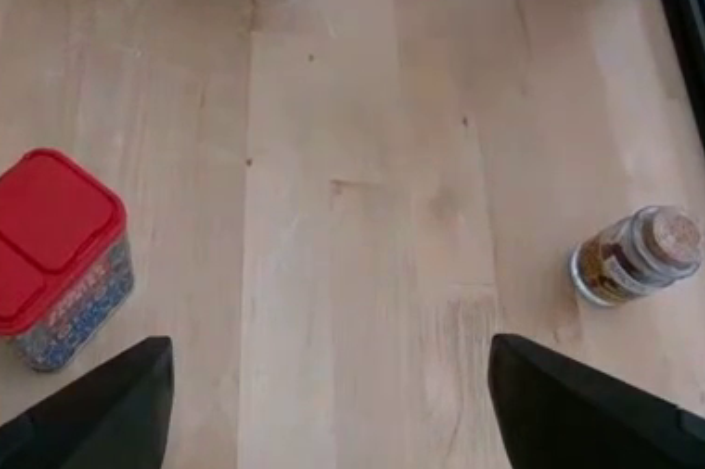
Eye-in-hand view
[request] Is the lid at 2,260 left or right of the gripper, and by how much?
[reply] 10.4 cm left, roughly.
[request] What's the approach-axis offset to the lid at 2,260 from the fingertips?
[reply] Estimated 9.8 cm.
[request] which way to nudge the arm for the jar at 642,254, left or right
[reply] My answer: right.
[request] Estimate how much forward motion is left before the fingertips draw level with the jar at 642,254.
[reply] Approx. 17.8 cm.
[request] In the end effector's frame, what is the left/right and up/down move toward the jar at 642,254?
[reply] You'd move 17.1 cm right and 4.6 cm down.
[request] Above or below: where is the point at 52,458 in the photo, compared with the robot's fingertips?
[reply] In the photo, the point at 52,458 is below the robot's fingertips.
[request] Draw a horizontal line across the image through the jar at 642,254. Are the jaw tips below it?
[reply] Yes.
